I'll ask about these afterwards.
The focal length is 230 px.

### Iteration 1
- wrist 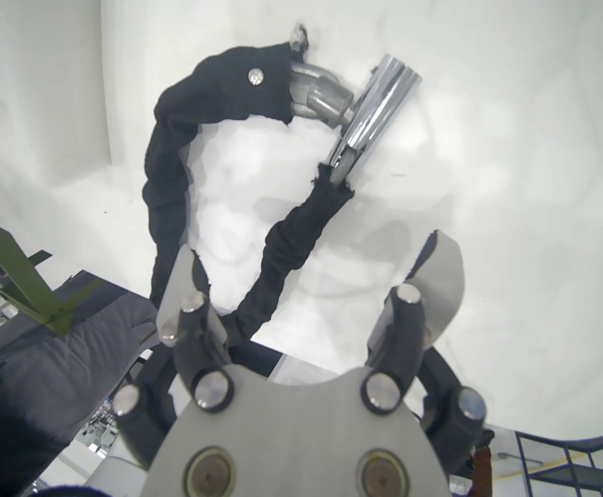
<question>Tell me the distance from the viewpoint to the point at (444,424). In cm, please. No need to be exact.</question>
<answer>6 cm.</answer>

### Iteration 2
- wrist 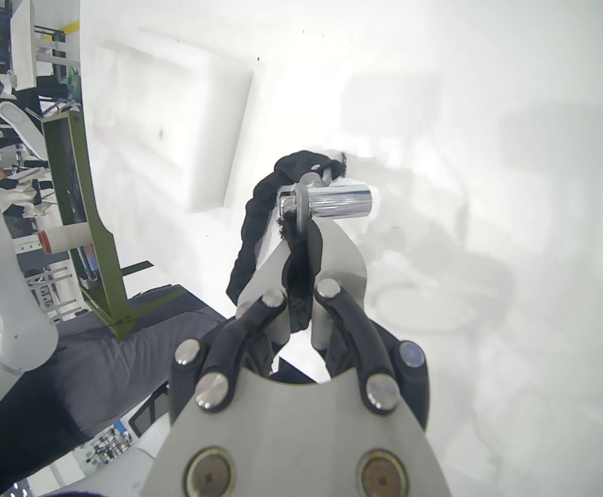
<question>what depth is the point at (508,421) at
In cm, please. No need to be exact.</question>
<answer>18 cm.</answer>

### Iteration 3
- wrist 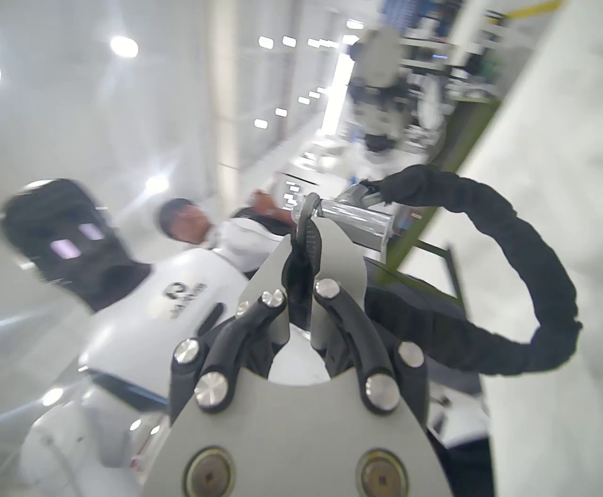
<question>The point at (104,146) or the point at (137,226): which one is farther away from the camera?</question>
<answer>The point at (137,226).</answer>

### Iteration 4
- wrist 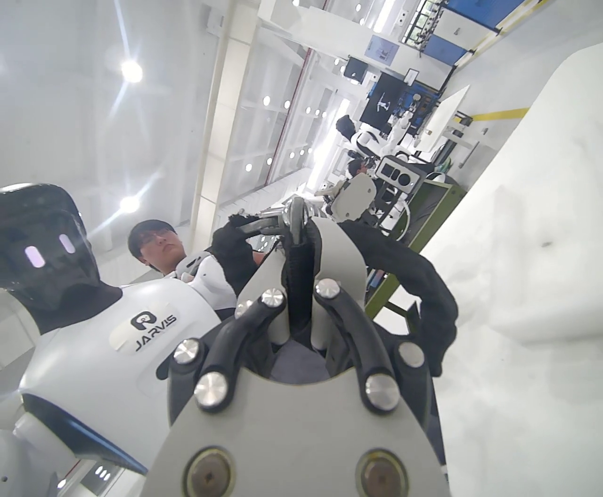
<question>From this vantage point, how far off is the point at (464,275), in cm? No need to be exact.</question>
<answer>42 cm.</answer>
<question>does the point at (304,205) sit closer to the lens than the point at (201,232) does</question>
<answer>Yes.</answer>
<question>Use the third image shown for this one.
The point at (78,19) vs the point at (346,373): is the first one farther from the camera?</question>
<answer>Yes.</answer>
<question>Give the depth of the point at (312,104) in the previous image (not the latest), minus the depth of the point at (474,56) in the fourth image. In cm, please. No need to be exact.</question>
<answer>165 cm.</answer>
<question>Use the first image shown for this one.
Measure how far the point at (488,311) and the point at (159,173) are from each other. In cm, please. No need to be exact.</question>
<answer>24 cm.</answer>
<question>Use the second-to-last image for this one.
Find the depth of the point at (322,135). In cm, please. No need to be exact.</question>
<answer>559 cm.</answer>
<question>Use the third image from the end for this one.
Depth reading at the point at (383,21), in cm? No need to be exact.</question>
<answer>15 cm.</answer>
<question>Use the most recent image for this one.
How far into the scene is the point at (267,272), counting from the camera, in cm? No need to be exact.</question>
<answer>10 cm.</answer>
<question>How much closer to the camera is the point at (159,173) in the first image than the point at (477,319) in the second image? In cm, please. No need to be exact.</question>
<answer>4 cm.</answer>
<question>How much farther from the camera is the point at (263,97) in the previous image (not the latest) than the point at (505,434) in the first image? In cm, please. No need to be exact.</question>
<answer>319 cm.</answer>
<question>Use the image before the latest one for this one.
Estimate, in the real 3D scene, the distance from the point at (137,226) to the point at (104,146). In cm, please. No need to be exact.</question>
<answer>145 cm.</answer>
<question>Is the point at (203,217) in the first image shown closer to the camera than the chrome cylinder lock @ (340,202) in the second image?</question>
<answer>No.</answer>
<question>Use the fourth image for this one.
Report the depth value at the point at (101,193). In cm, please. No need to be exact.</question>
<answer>312 cm.</answer>
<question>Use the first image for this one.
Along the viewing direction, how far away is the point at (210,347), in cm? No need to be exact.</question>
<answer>7 cm.</answer>
